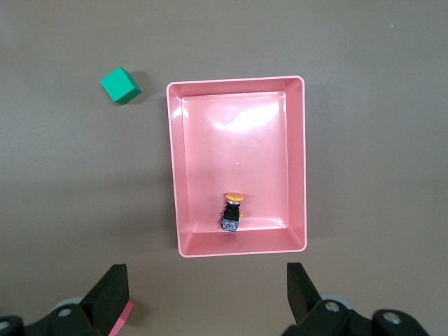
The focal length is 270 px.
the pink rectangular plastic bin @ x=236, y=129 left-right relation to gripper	right
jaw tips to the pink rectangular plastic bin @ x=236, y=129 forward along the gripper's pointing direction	43 cm
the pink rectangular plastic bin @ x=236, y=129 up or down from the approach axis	up
